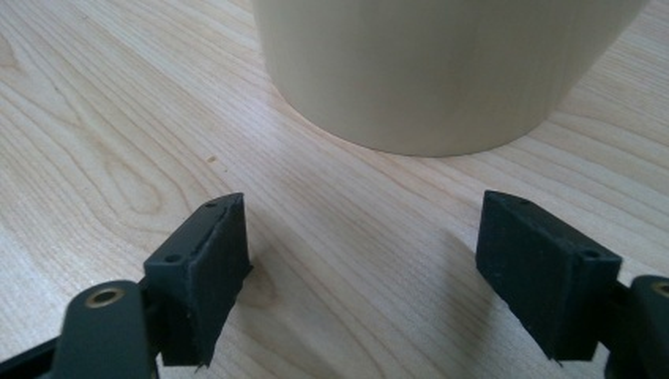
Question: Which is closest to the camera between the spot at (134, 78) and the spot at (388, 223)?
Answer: spot at (388, 223)

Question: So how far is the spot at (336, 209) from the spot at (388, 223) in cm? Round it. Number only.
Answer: 2

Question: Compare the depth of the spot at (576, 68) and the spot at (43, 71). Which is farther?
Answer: spot at (43, 71)

